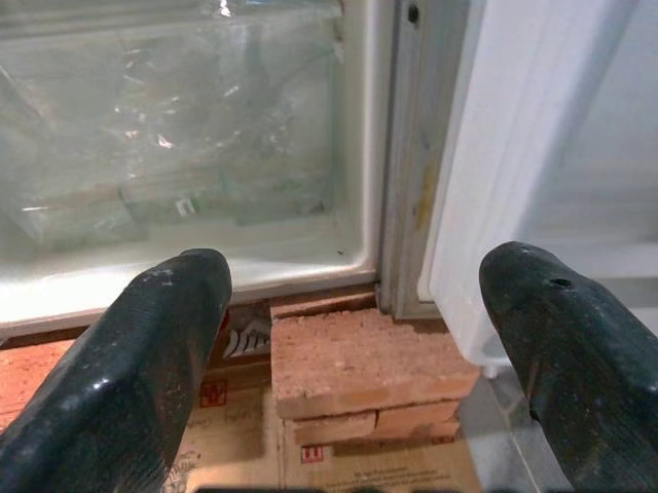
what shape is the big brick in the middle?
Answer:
a rectangular block
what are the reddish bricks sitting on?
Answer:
the bricks are sitting on brown cardboard with printing on it.
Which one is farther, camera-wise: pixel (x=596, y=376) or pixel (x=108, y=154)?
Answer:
Pixel (x=108, y=154).
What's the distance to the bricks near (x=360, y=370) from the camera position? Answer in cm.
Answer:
Somewhere near 41.3 cm.
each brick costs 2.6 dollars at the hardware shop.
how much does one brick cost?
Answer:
one brick costs 2.6 dollars.
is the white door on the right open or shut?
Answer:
it's open
